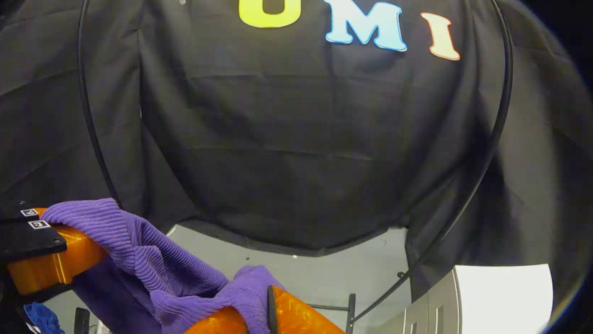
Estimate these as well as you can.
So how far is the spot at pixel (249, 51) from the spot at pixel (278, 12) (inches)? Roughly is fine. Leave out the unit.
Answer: 10
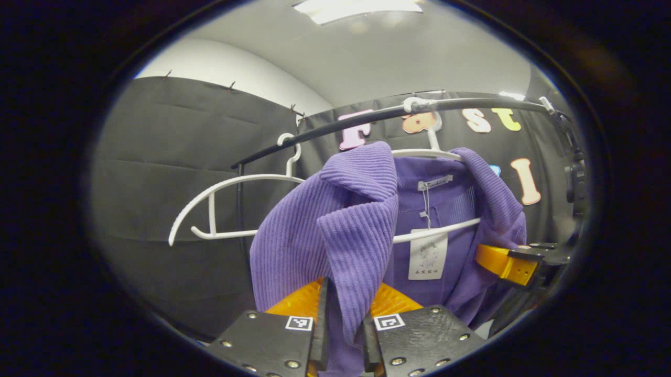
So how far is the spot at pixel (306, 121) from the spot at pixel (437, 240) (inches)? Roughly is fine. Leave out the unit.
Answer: 53
